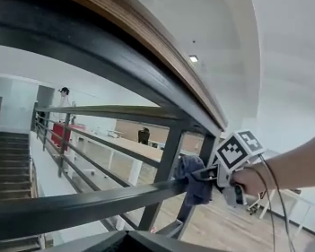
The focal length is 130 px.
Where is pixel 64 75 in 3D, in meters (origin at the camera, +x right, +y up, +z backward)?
(-3.740, 2.354, -4.958)

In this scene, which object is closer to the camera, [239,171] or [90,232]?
[239,171]

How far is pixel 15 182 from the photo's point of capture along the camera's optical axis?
2.327m

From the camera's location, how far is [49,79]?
178.91 inches

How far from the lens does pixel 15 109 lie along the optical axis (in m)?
4.454

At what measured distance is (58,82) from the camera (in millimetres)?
4812

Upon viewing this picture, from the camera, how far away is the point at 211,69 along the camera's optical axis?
4.104 m

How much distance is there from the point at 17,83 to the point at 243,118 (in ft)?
29.767

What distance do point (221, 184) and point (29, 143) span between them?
5.777 meters

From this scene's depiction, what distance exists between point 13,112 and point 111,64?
789.0 cm

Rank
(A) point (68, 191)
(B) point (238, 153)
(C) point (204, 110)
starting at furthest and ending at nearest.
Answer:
(A) point (68, 191)
(C) point (204, 110)
(B) point (238, 153)

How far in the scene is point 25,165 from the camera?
115.73 inches

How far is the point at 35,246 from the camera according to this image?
60.54 inches

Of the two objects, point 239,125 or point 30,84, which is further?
point 30,84

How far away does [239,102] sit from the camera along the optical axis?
3885mm

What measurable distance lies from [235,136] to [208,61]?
419.9cm

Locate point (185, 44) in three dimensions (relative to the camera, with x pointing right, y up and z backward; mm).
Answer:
(766, 2124, -3523)

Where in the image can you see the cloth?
(197, 181)
